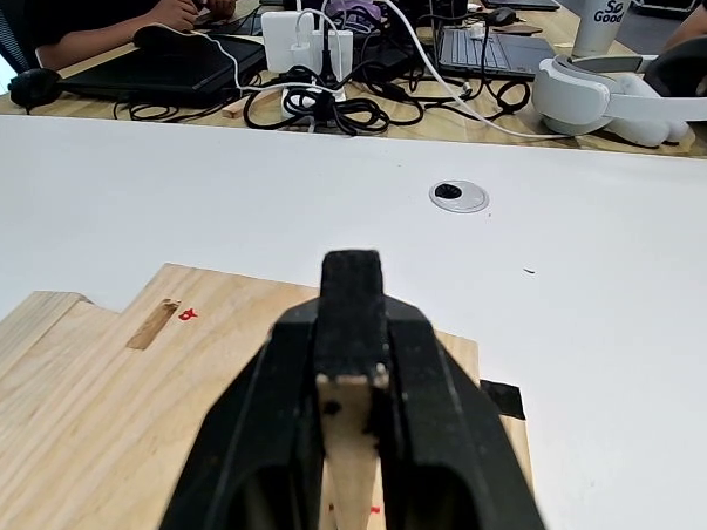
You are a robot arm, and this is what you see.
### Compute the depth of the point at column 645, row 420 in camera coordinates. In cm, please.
19

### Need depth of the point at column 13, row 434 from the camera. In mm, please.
157

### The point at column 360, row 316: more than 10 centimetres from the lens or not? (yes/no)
No.

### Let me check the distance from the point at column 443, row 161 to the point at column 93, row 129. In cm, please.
44

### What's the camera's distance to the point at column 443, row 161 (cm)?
41

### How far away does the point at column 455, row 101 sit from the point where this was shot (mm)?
566

